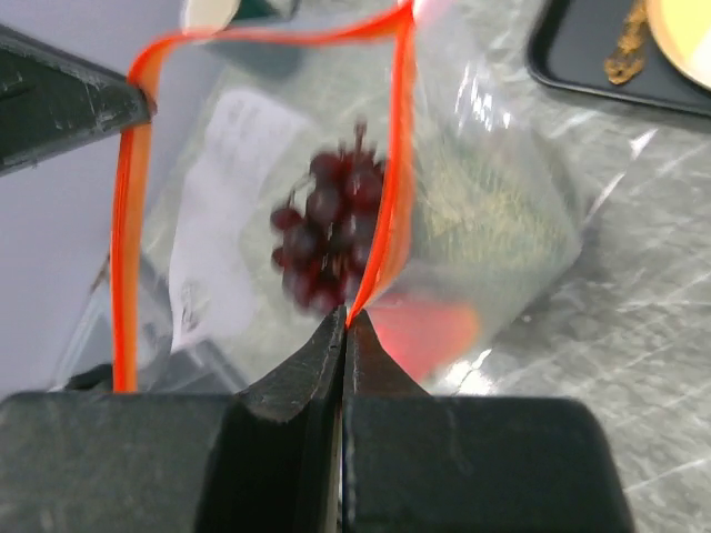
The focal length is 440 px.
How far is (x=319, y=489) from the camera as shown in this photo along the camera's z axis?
64 mm

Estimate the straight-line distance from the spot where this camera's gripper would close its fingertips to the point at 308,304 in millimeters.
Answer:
86

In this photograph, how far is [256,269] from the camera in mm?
526

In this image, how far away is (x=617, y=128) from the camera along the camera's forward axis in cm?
34.2

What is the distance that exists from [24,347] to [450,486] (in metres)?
0.84

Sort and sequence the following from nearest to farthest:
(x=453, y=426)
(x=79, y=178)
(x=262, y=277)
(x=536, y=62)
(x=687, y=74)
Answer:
(x=453, y=426), (x=687, y=74), (x=536, y=62), (x=262, y=277), (x=79, y=178)

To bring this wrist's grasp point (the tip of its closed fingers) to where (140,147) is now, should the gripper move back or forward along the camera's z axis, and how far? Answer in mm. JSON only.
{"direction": "forward", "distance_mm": 23}

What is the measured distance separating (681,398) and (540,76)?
269mm

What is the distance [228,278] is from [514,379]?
359mm

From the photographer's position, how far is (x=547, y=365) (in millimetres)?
350

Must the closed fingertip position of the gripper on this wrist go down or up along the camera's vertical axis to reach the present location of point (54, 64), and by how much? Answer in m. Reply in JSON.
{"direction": "up", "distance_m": 0.088}

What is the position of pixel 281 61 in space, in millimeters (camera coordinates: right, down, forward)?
(-103, -253, 542)

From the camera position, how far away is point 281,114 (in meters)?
0.53

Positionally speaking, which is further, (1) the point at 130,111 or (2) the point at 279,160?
(2) the point at 279,160

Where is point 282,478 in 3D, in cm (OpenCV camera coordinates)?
(-1.0, 2.6, 5.3)

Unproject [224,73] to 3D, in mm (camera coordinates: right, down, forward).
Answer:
(-192, -262, 597)

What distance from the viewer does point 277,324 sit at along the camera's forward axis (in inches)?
19.68

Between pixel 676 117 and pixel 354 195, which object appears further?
pixel 676 117

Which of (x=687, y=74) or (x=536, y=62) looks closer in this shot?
(x=687, y=74)

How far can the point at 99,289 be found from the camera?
2.261 feet

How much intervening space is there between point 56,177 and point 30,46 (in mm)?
515

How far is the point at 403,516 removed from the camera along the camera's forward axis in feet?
0.09

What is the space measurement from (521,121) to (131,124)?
32.2cm

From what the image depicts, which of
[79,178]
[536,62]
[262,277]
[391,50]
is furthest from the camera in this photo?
[79,178]

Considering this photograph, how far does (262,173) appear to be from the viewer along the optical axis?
53.8 centimetres

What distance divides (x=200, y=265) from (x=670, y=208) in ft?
1.69

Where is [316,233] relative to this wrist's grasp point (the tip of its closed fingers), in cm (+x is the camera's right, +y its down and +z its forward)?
(-2.0, -3.5, 8.6)
